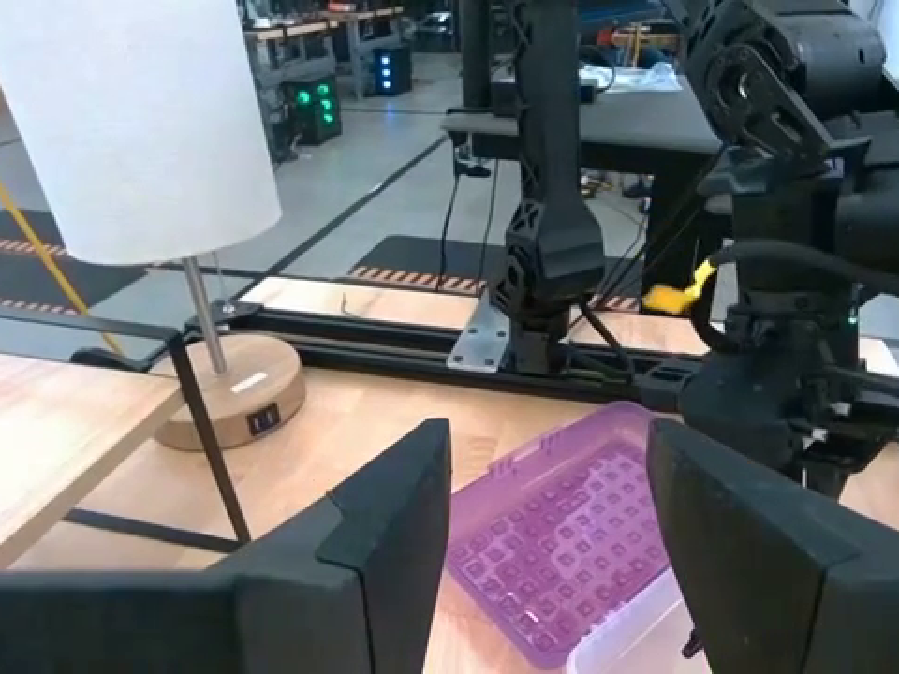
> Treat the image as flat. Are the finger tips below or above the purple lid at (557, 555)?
Above.
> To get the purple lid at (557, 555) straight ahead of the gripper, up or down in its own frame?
Down.
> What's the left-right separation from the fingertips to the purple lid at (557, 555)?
29 millimetres to the right.
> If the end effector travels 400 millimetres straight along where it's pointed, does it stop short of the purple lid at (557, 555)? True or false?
False.
